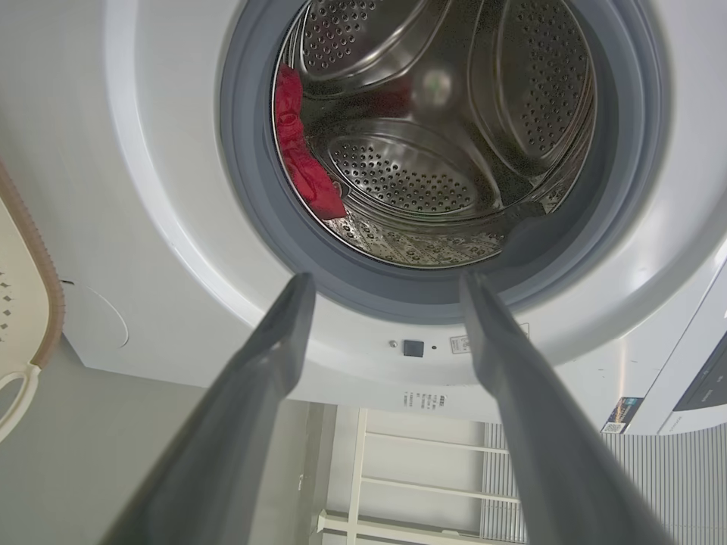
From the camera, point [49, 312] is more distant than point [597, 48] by 0.135 meters.
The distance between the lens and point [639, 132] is 0.246 meters.
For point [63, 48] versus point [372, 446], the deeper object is point [372, 446].
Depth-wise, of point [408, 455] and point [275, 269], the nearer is point [275, 269].
